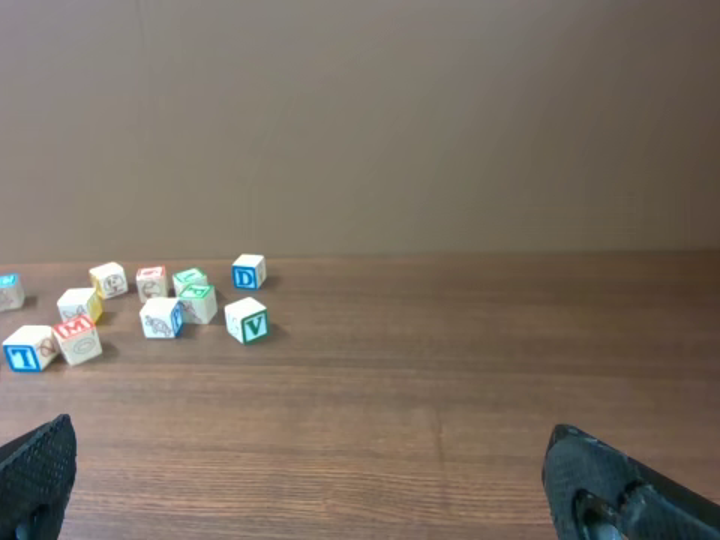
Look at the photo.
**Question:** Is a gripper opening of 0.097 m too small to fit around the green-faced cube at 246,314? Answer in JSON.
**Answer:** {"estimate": false}

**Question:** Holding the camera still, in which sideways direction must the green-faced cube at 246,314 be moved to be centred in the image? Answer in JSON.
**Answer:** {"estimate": "right"}

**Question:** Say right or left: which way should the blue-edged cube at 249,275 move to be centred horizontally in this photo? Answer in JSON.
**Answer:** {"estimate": "right"}

